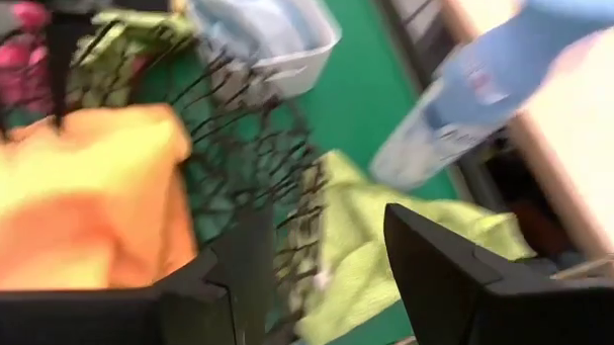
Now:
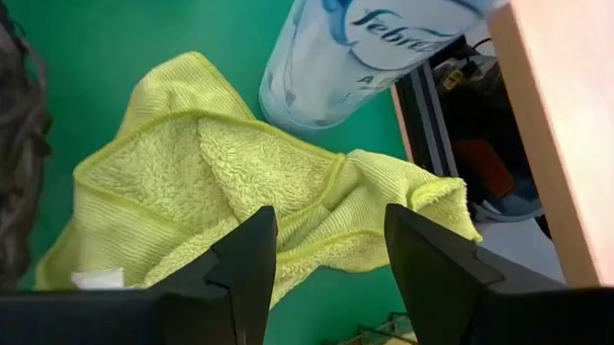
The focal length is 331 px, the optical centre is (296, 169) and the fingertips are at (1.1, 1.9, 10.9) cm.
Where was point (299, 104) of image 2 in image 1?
[405, 174]
